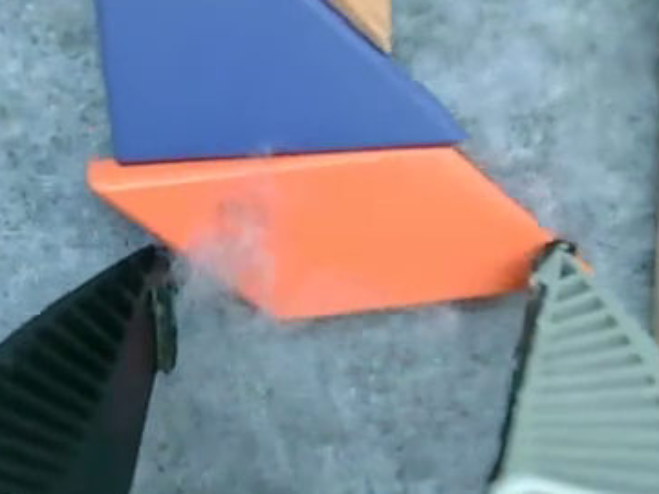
Q: What would the orange parallelogram @ (352, 231) measure tip to tip? Tell me briefly.
A: My estimate is 2.0 in.
